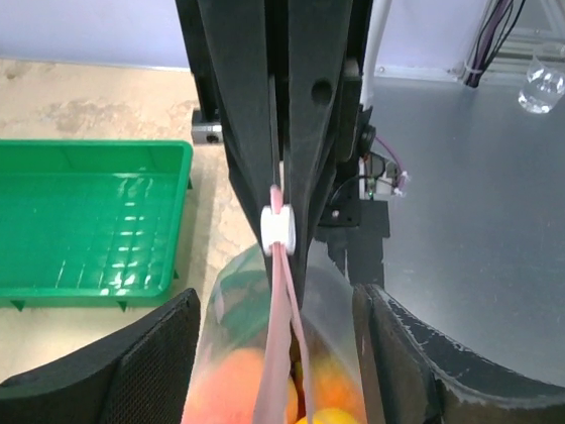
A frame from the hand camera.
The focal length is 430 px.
* **depth at the surface at <399, 172>:** 66.3 centimetres.
* **the surface at <485, 30> depth estimate:** 73.5 centimetres.
* **camera distance difference the surface at <458, 32> vs the surface at <150, 339>:** 68.1 centimetres.
* **the surface at <205, 124> z-depth:** 20.7 centimetres.
* **depth of the surface at <126, 67>:** 84.3 centimetres.
* **3D dist the surface at <12, 355> to the surface at <205, 124>:** 46.0 centimetres.
* **3D distance between the surface at <150, 339> and the surface at <485, 30>:** 82.1 centimetres.
